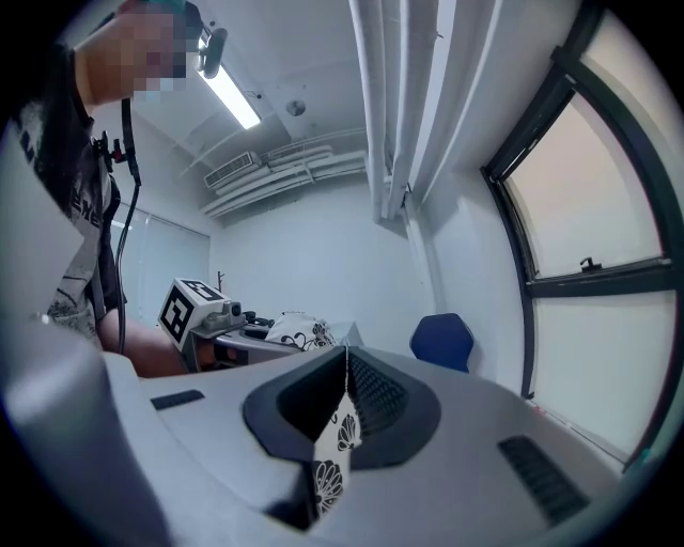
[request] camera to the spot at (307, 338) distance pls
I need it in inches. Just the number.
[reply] 7.4
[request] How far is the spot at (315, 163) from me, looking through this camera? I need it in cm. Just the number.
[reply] 186.9
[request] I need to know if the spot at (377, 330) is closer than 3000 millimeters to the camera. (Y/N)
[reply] Y
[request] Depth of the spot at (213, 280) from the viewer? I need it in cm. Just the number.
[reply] 227.4
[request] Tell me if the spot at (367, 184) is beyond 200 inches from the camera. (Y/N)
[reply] N
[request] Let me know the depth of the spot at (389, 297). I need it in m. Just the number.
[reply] 1.987
